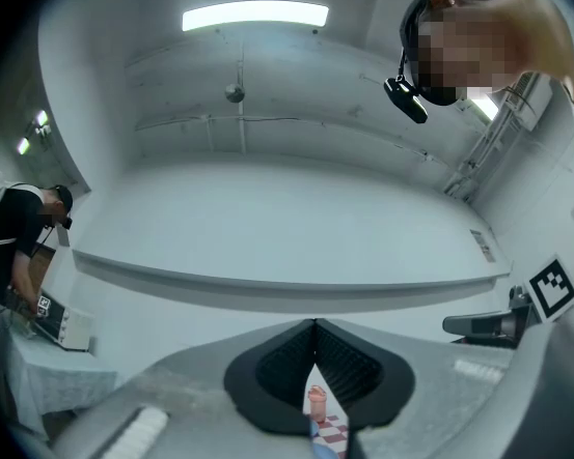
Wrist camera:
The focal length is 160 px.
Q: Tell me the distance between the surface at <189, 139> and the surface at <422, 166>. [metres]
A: 3.14
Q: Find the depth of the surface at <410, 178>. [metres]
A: 1.82
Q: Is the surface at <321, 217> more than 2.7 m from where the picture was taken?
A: no
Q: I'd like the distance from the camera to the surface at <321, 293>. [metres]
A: 0.98
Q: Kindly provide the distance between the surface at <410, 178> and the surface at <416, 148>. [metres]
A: 0.46
